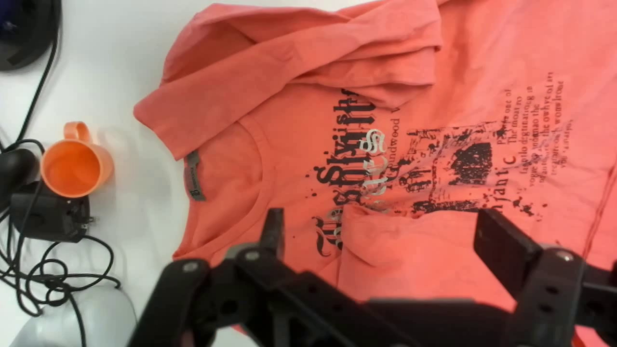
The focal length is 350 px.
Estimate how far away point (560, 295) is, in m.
0.089
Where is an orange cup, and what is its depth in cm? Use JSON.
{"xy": [75, 166], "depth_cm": 39.0}
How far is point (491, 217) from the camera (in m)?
0.145
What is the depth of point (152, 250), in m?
0.419
